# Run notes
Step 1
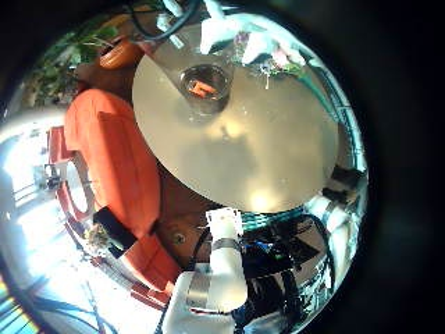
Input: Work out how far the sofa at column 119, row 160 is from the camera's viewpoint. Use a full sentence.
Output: The image puts the sofa at column 119, row 160 at a depth of 64.5cm.
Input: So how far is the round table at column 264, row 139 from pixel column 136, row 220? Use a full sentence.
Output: Between the round table at column 264, row 139 and pixel column 136, row 220, the distance is 94.6cm.
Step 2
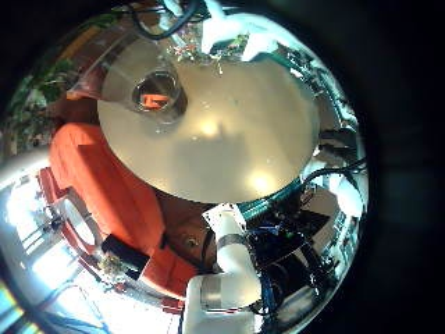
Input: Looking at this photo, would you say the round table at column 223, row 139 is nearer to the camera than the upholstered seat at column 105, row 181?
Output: yep
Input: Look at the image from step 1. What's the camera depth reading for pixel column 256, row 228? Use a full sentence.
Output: The distance from the camera to pixel column 256, row 228 comes out to 37.2cm.
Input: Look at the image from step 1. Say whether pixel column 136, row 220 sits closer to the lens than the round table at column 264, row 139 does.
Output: nope
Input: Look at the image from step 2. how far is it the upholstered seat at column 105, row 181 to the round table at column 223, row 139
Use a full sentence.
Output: Measured point to point, the upholstered seat at column 105, row 181 and the round table at column 223, row 139 are 75.1cm apart.
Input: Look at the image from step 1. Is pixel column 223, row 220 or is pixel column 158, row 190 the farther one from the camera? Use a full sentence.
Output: Of pixel column 223, row 220 and pixel column 158, row 190, the more remote from the camera is pixel column 158, row 190.
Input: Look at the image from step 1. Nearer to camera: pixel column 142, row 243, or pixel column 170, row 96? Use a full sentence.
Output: Looking at pixel column 142, row 243 and pixel column 170, row 96, what sits nearer the lens is pixel column 170, row 96.
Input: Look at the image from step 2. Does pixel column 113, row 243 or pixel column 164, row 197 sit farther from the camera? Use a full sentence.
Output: Of the pair pixel column 113, row 243 and pixel column 164, row 197, the one farther out is pixel column 164, row 197.
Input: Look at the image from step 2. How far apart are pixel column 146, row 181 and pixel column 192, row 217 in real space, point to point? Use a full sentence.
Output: The segment joining pixel column 146, row 181 and pixel column 192, row 217 has a length of 92.9cm.
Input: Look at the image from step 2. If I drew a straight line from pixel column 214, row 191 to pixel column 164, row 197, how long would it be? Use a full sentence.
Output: The distance separating pixel column 214, row 191 and pixel column 164, row 197 is roughly 87.7cm.
